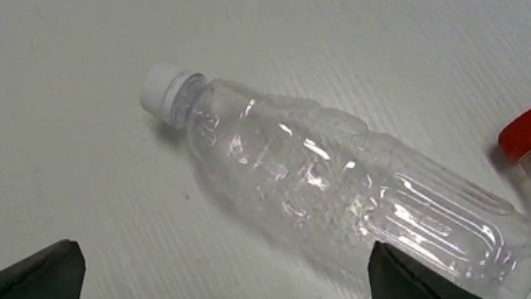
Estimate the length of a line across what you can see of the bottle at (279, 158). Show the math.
Real size ~ 22.6 cm
Opposite edges: (146, 83), (524, 297)
Size in pixels = sqrt((524 - 146)**2 + (297 - 83)**2) = 434 px
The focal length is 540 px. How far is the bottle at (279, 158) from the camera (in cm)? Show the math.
Depth = focal length * real size / size in pixels = 540 * 22.6 / 434 = 28.1 cm
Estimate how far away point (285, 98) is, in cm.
30.4
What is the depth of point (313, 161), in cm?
29.3
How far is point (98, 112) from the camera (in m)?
0.325
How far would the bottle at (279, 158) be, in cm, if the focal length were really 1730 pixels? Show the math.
Depth = focal length * real size / size in pixels = 1730 * 22.6 / 434 = 90.1 cm
